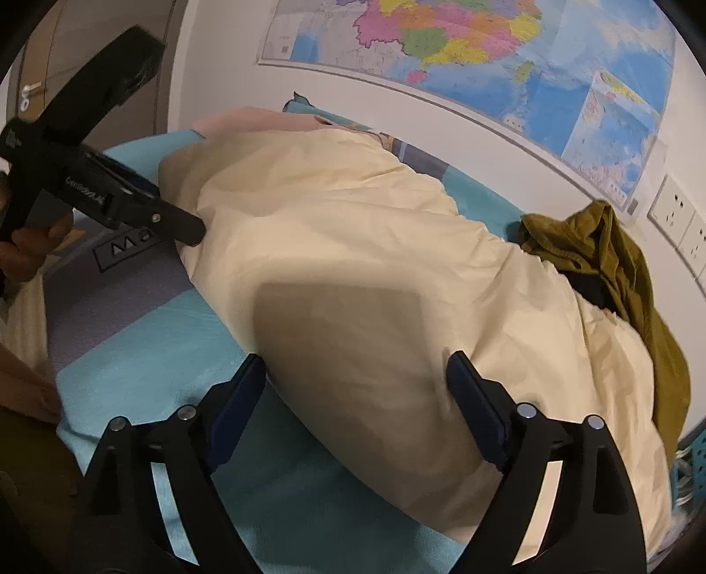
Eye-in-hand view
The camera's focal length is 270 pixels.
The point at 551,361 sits 0.125 meters from the camera.
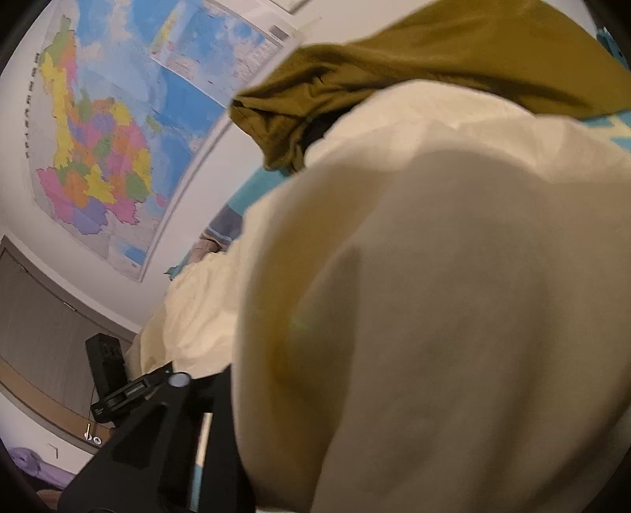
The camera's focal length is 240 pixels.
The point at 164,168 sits 0.397 meters from the camera.
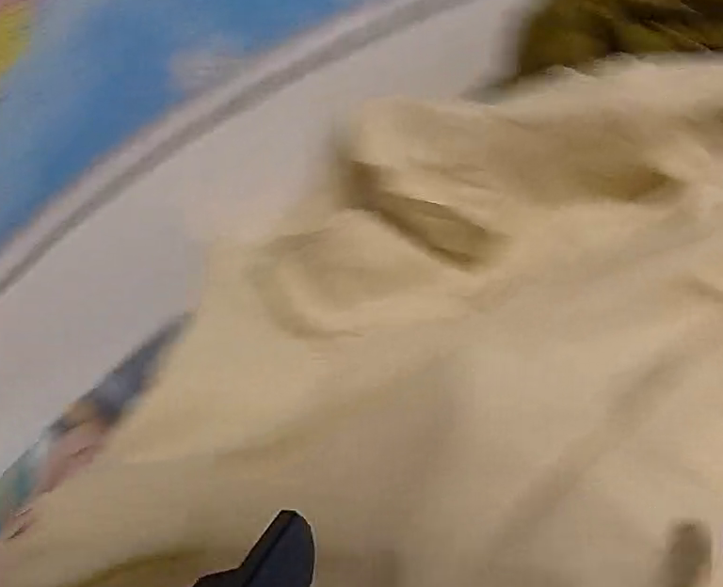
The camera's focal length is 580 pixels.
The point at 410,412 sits 0.191 meters from the camera.
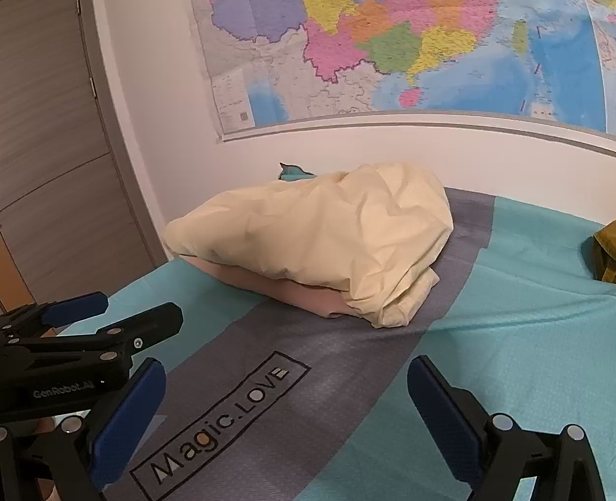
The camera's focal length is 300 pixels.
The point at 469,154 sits 0.355 meters from the camera.
